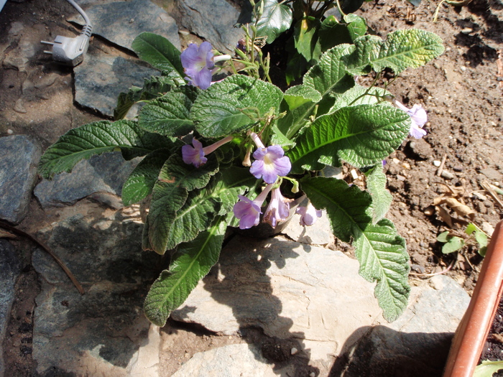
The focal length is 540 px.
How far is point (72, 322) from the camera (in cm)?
55.3
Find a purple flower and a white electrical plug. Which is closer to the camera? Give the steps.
Purple flower: at (200, 151), depth ≈ 46.1 cm
White electrical plug: at (69, 49), depth ≈ 71.0 cm
Compare the depths: 46.1 < 71.0
Closer to the camera: purple flower
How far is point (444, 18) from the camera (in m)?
0.81
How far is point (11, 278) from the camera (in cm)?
56.7
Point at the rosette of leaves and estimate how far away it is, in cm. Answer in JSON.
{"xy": [283, 122], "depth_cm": 51.6}
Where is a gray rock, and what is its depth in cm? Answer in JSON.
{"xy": [318, 304], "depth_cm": 56.4}
